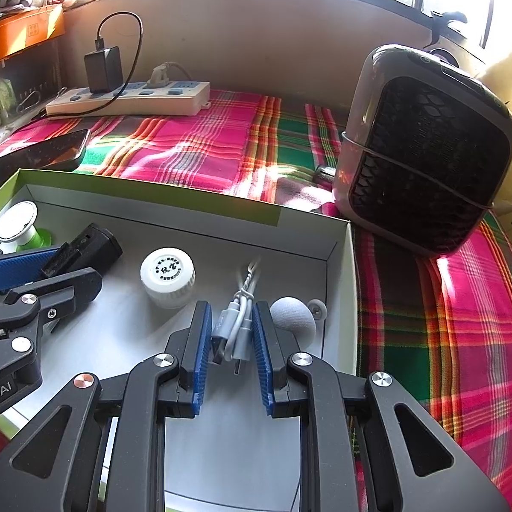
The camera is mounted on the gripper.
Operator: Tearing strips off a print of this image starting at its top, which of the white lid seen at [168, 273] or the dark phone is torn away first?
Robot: The dark phone.
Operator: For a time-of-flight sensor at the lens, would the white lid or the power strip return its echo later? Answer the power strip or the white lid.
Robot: The power strip.
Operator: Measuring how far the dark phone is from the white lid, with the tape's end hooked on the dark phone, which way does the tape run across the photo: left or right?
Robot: Right.
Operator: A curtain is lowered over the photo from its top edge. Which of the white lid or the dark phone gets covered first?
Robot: The dark phone.
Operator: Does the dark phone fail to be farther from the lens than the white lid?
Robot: No.
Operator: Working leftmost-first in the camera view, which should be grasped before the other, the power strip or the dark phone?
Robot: The dark phone.
